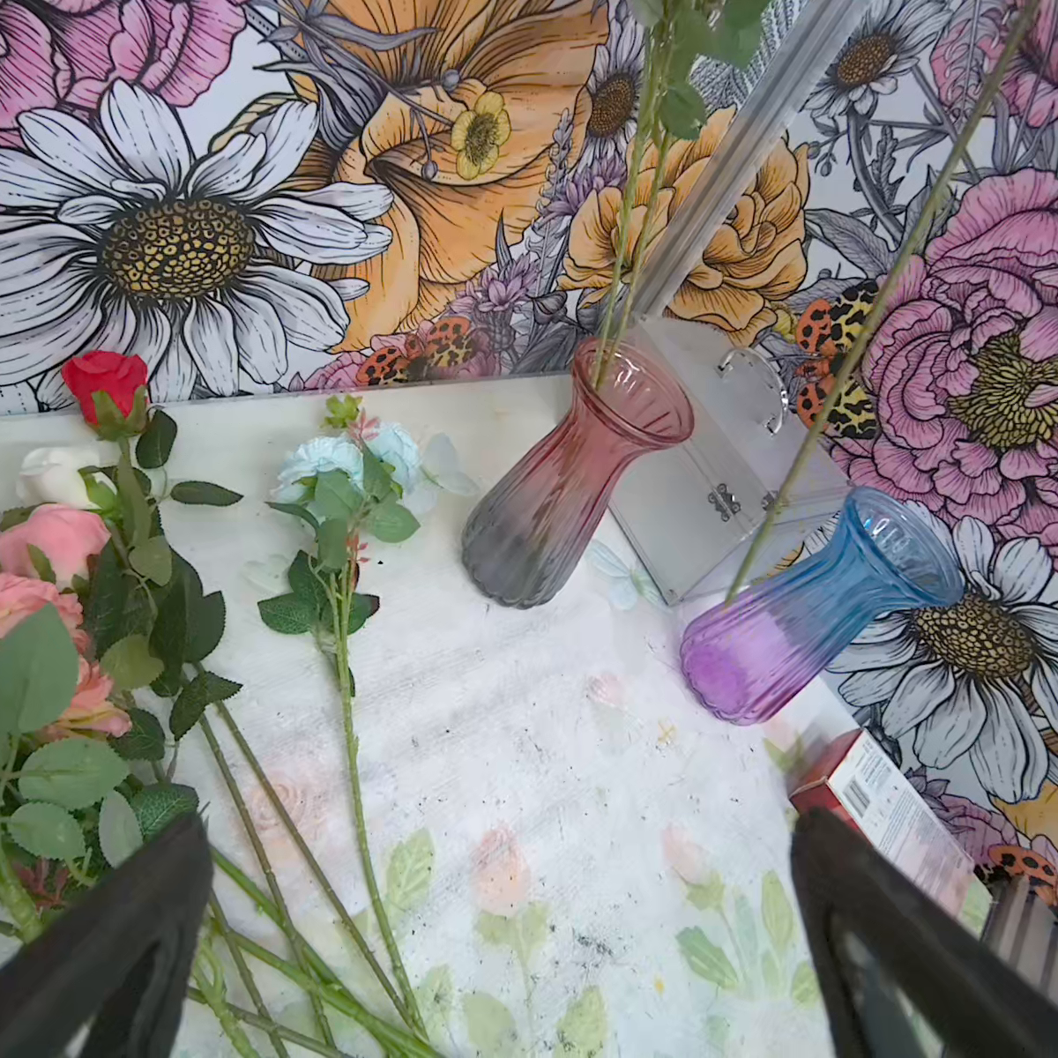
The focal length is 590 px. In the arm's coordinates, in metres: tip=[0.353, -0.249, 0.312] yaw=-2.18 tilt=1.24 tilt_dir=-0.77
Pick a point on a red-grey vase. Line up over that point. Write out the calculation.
Red-grey vase: at (561, 495)
Where the gripper would land: (255, 1008)
Error right in the picture ≈ 0.130 m
Error up in the picture ≈ 0.288 m
Picture right, in the arm's axes = (cos(yaw), sin(yaw)) = (cos(-2.18), sin(-2.18)) = (-0.572, -0.820)
Picture up, in the arm's axes = (-sin(yaw), cos(yaw)) = (0.820, -0.572)
Move = error right · picture right + error up · picture up = 0.130 · (-0.572, -0.820) + 0.288 · (0.820, -0.572) = (0.162, -0.271) m
New position = tip + move = (0.353, -0.249) + (0.162, -0.271) = (0.515, -0.520) m
Length of the move = √(0.162² + (-0.271)²) = 0.316 m
Lined up already (within 0.02 m)? 0.316 ≥ 0.02, so no
